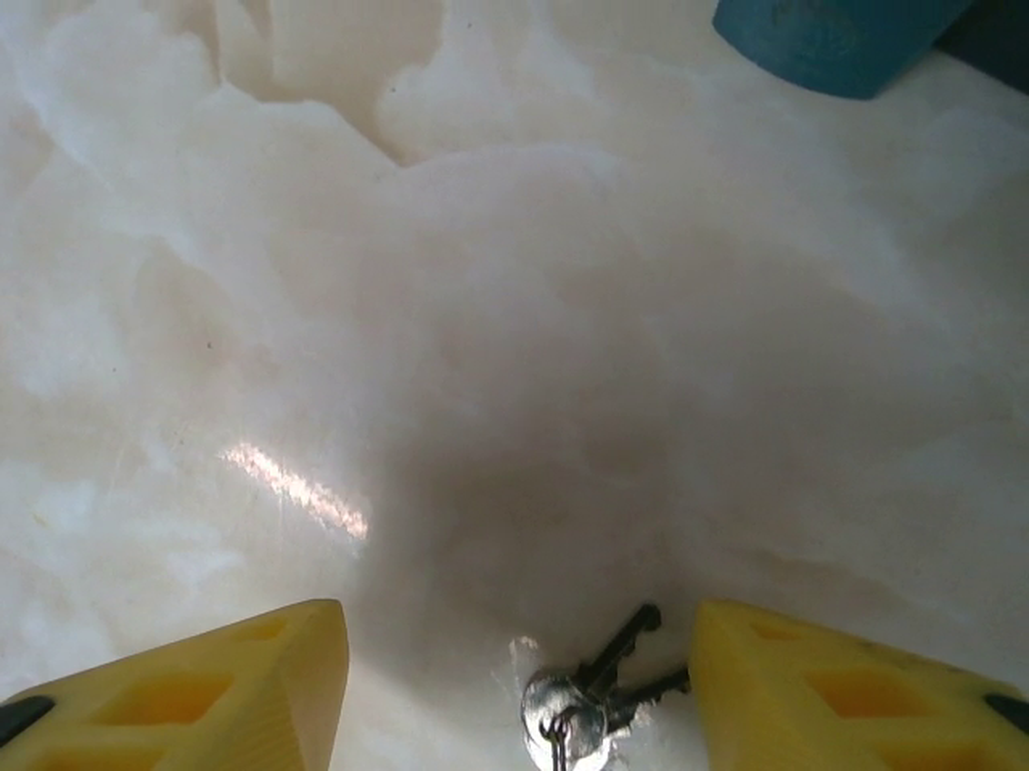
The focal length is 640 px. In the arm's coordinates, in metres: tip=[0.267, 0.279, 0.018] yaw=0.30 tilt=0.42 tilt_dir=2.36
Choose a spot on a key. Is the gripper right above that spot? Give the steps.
Key: at (624, 646)
Where the gripper would land: (529, 606)
Gap right in the image: about 0.015 m
Gap up in the image: about -0.006 m
Image right, in the arm's axes = (cos(yaw), sin(yaw)) = (cos(0.30), sin(0.30)) = (0.955, 0.296)
Image up, in the arm's axes = (-sin(yaw), cos(yaw)) = (-0.296, 0.955)
Move = gap right * image right + gap up * image up = 0.015 * (0.955, 0.296) + (-0.006) * (-0.296, 0.955) = (0.016, -0.001) m
New position = tip + move = (0.267, 0.279) + (0.016, -0.001) = (0.283, 0.278) m
Distance to move = sqrt(0.016^2 + (-0.001)^2) = 0.016 m
Lined up (within 0.02 m)? 0.016 < 0.02, so yes
